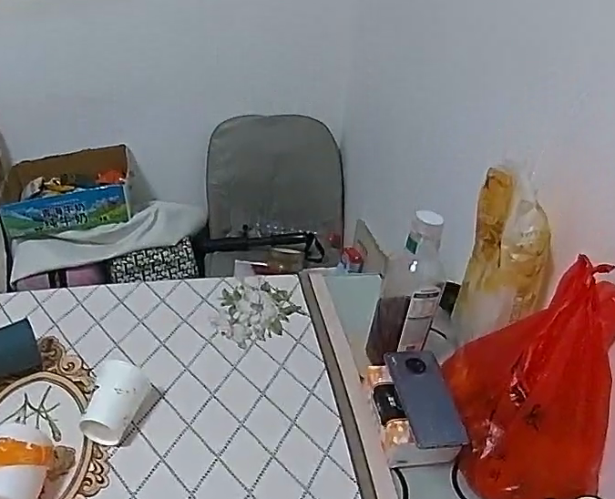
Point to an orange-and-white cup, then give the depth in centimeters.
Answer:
(15, 469), 51.1 centimeters

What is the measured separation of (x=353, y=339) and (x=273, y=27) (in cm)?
97.8

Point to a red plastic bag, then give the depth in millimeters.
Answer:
(538, 408), 598 millimeters

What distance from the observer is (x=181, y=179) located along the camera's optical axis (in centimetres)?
165.4

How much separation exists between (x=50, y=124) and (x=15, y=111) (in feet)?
0.36

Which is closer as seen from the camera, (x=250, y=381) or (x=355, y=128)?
(x=250, y=381)

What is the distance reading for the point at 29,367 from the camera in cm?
70.1

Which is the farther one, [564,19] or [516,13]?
[516,13]

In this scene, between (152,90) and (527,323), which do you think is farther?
(152,90)

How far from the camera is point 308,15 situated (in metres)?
1.49

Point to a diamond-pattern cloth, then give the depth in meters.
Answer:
(246, 481), 0.624 meters

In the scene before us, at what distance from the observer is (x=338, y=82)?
5.266 ft

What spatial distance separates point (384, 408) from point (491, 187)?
0.34 m

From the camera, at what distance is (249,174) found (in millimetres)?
1624

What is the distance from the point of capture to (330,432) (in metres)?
0.71

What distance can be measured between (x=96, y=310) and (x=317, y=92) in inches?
39.75

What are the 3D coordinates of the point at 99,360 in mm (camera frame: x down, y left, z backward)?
(156, 300, -763)

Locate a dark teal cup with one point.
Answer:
(2,351)

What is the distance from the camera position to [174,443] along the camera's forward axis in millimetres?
655

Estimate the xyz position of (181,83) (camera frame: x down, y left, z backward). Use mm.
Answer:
(-478, 327, -1512)

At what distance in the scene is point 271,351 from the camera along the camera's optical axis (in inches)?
32.67
